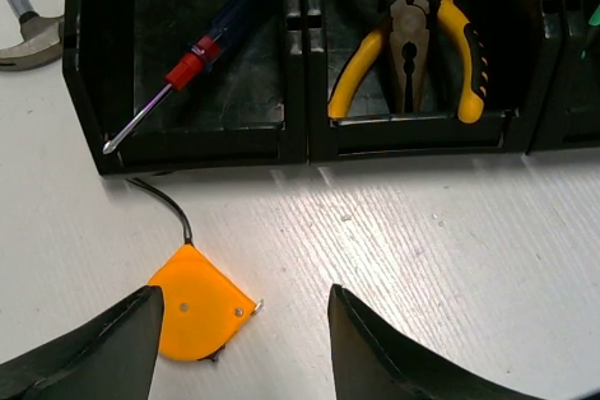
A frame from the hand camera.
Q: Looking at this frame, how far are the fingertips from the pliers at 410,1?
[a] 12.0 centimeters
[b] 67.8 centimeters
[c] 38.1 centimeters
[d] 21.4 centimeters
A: d
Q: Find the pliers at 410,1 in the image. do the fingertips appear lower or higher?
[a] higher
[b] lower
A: b
